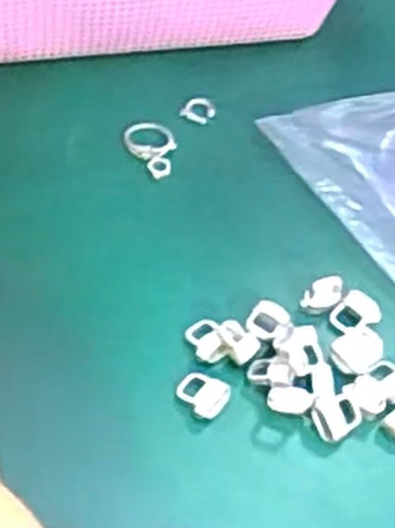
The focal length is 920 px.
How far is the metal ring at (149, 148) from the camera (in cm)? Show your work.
Endpoints: (153, 122), (153, 179)
Real size ≈ 2.5 cm
Size in the image = 179 - 122 = 57 px
Distance = focal length × real size / size in the image = 920 × 2.5 / 57 = 40.4 cm
